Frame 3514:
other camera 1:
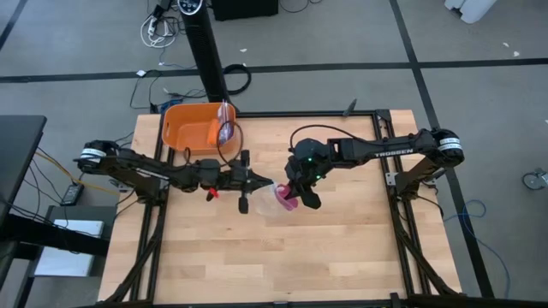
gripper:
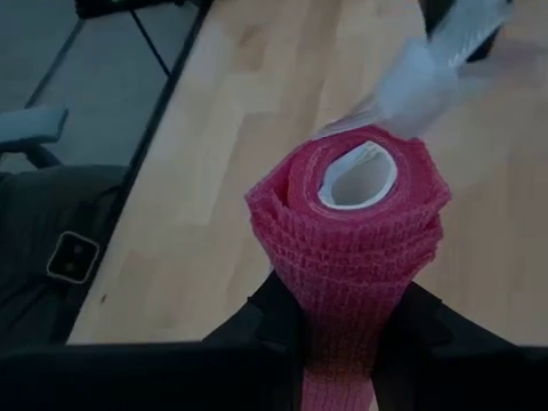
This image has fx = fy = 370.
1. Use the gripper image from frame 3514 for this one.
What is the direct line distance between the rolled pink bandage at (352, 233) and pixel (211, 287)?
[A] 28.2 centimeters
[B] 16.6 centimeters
A
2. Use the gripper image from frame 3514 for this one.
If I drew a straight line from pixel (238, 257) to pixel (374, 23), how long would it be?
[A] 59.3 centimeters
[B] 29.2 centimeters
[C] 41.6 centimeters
B
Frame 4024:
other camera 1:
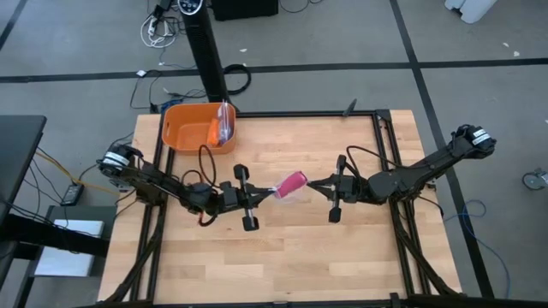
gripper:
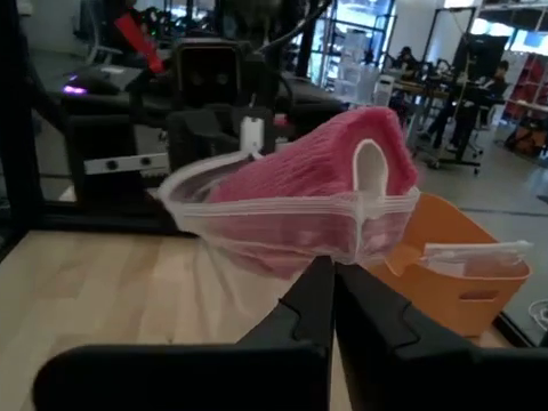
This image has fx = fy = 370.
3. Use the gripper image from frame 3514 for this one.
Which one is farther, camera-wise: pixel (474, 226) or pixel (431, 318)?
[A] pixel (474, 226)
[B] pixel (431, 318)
A
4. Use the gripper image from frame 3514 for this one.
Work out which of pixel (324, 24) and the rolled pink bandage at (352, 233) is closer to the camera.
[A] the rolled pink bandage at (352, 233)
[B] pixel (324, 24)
A
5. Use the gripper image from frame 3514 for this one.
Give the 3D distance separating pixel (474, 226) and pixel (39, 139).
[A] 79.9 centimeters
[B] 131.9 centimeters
A
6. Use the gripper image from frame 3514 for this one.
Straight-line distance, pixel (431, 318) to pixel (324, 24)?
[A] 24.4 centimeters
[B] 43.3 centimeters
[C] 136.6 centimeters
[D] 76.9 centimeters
B
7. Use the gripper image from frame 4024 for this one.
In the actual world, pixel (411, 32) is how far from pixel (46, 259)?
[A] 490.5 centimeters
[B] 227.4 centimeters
A
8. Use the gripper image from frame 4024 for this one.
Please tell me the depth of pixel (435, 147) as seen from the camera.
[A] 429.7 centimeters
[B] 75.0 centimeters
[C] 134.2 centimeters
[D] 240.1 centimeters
A
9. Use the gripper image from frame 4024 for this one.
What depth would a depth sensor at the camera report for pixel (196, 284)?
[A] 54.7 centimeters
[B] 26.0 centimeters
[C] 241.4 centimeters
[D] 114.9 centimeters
A
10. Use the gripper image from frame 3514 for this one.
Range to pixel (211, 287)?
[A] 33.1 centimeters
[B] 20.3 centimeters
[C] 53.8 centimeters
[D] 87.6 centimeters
A
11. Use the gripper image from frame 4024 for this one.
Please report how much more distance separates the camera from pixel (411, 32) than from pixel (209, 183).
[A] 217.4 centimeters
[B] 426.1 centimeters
B
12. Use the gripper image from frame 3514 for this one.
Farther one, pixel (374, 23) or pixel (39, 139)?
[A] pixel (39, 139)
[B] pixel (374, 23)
A
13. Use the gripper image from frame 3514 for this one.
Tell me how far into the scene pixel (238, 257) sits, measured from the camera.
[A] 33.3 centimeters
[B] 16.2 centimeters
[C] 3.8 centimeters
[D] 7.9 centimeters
A
